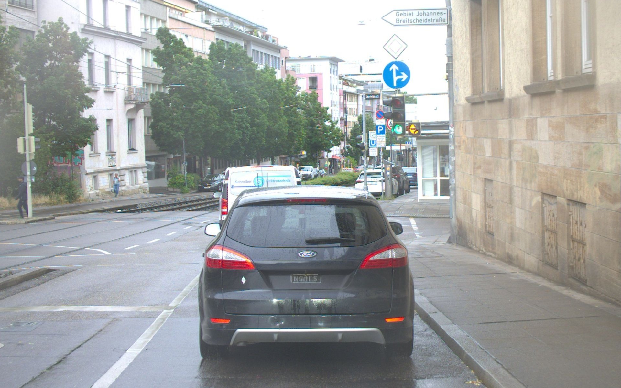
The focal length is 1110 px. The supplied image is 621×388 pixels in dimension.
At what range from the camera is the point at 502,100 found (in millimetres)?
17914

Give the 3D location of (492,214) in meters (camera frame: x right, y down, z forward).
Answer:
(3.25, 0.44, 19.55)

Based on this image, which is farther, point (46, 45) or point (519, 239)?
point (46, 45)

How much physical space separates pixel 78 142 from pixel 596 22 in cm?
5266

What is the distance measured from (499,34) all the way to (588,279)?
645 cm

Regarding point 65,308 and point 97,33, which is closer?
point 65,308

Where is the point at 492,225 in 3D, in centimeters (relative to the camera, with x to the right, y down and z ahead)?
(323, 61, 1944)

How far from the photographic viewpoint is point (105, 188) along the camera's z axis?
71.8 meters

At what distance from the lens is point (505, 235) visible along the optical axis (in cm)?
1821

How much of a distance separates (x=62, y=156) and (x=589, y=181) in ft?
177

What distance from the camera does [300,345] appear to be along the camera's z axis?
8.43 meters

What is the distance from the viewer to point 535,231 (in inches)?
626

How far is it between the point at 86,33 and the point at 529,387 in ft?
190

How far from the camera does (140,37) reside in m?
78.9

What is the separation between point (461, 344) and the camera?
997 cm

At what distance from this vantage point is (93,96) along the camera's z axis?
64714mm

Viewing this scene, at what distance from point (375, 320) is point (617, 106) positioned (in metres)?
4.50

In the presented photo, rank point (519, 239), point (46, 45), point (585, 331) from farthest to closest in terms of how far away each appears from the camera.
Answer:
point (46, 45) → point (519, 239) → point (585, 331)

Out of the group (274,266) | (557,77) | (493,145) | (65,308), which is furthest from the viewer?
(493,145)

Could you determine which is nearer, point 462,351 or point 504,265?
point 462,351

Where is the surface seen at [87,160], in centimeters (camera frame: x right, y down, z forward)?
(-1406, -187, 7063)

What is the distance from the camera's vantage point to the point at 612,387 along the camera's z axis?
7413 mm

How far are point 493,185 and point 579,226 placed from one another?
594 centimetres
